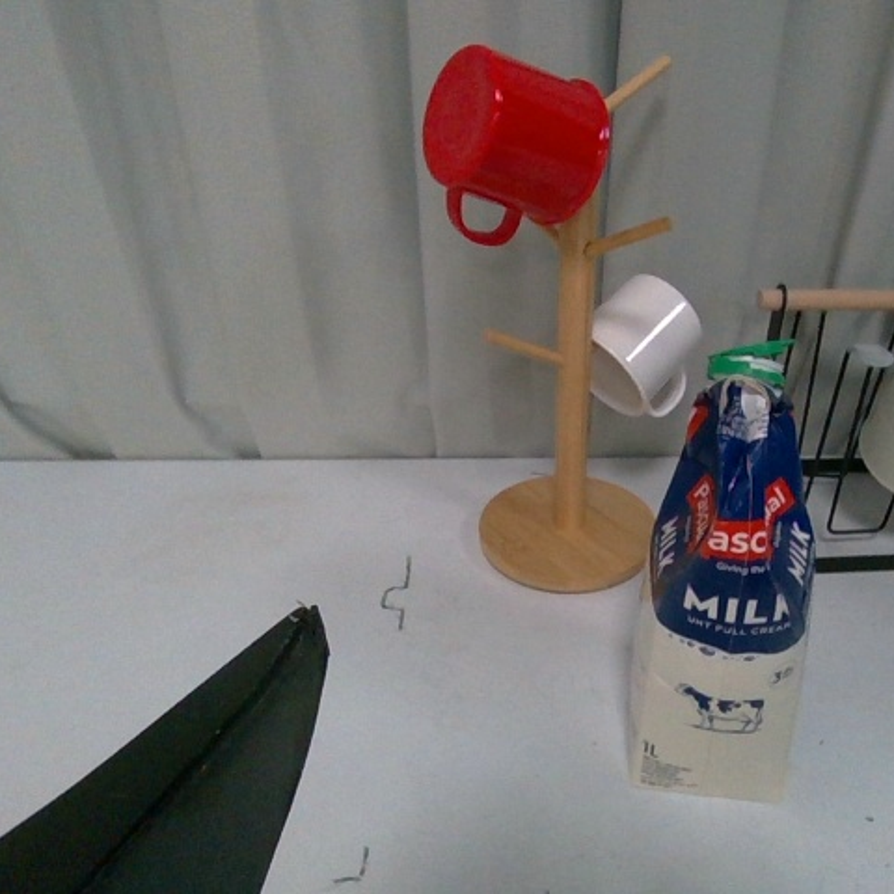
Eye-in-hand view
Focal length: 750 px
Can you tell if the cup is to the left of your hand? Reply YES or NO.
NO

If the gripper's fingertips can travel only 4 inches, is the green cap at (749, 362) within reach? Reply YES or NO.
NO

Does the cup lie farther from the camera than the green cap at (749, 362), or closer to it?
farther

